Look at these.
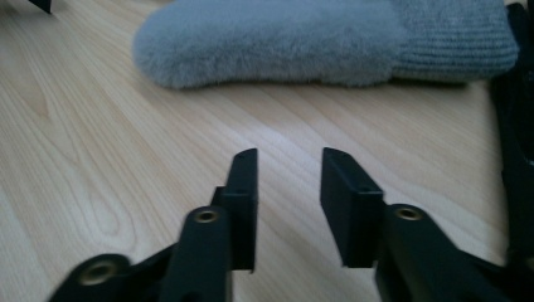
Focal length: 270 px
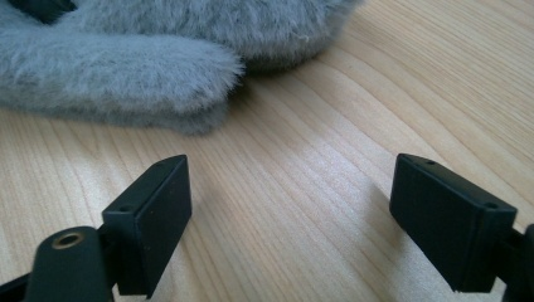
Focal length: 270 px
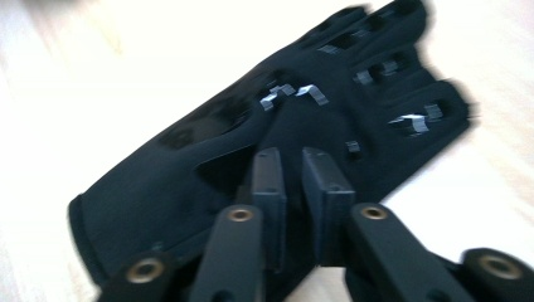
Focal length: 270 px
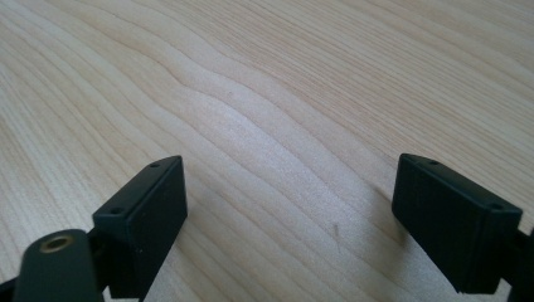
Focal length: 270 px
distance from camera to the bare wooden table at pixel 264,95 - 13.1 centimeters
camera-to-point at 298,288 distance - 9.1 centimeters
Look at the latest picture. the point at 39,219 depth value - 10.1 centimeters
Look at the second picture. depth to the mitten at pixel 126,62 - 10.3 centimeters
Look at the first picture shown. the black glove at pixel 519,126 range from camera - 14.9 centimeters
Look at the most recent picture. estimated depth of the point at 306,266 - 9.4 centimeters
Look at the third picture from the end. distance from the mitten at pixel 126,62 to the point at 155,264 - 7.6 centimeters
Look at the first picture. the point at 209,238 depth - 6.2 centimeters
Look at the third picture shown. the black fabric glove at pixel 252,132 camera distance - 12.0 centimeters
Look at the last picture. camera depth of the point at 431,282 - 9.2 centimeters
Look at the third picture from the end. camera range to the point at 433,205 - 7.2 centimeters
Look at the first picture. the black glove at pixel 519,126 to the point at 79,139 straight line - 25.8 centimeters
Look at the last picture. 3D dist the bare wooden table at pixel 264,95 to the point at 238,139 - 2.7 centimeters
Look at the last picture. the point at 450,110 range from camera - 12.7 centimeters
